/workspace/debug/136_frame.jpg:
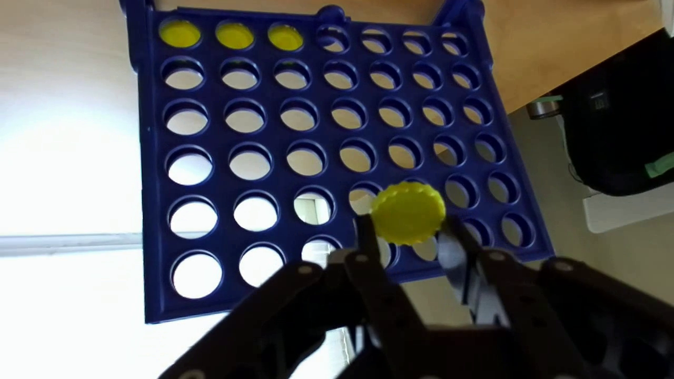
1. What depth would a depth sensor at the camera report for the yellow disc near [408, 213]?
6.4 inches
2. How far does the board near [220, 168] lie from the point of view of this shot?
9.1 inches
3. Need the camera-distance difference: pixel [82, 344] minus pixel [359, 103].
11.2 inches
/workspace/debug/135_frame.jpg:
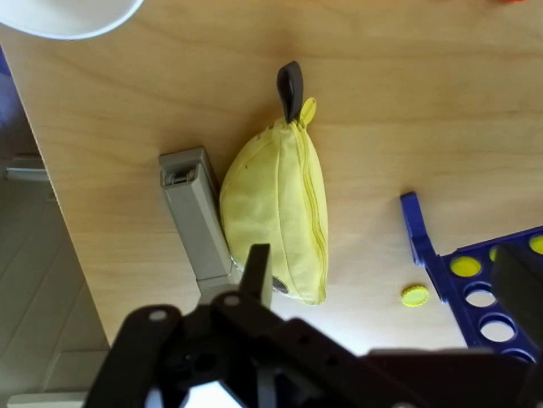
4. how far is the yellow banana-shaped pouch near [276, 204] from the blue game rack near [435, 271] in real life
6.1 inches
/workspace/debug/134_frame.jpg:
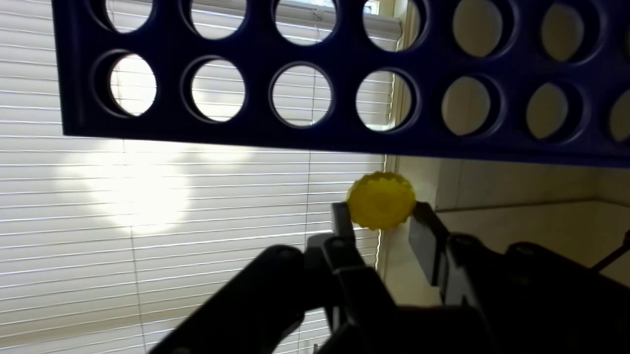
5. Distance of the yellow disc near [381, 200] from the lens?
6.6 inches
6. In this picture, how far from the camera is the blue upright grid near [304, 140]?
5.9 inches
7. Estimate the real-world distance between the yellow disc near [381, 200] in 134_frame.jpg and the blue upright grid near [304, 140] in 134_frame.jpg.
1.8 inches
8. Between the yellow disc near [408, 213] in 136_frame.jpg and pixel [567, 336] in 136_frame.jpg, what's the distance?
3.3 inches
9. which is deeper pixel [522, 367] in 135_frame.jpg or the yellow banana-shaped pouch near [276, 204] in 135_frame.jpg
the yellow banana-shaped pouch near [276, 204] in 135_frame.jpg
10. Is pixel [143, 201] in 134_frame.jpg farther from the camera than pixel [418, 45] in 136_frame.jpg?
yes
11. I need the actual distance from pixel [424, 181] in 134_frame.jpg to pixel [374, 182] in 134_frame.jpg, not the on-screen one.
26.3 inches
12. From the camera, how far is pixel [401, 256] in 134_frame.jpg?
32.4 inches
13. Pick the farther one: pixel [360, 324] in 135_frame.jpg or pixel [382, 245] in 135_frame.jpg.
pixel [360, 324] in 135_frame.jpg
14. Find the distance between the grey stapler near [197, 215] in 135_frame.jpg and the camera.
13.1 inches
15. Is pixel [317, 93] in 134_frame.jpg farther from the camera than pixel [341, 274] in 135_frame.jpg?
yes
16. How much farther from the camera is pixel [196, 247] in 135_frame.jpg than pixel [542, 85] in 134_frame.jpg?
7.8 inches
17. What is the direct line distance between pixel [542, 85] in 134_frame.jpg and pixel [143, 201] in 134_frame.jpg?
24.0 inches
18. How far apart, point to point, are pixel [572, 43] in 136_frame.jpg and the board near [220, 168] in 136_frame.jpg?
17.8 inches
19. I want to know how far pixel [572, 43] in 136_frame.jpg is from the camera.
18.3 inches
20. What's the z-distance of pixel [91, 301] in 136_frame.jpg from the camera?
22.9 inches
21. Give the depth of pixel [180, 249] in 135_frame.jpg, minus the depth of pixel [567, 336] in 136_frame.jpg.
13.0 inches
